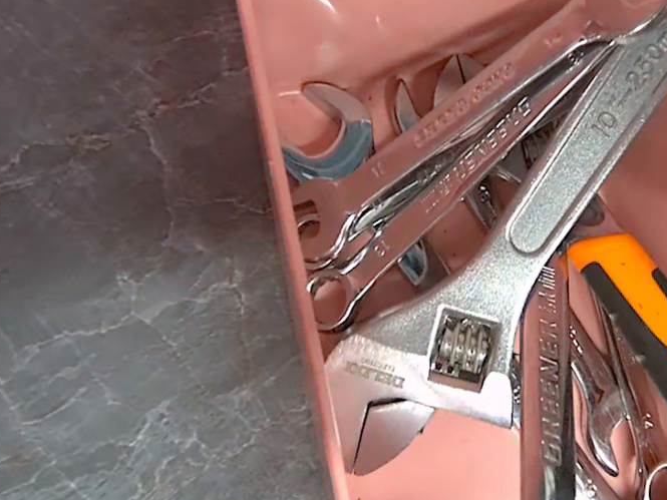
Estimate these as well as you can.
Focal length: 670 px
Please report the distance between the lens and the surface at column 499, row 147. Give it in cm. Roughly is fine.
About 23 cm.
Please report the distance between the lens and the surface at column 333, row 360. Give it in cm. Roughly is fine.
About 23 cm.
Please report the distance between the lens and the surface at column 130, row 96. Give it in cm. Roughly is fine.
About 25 cm.
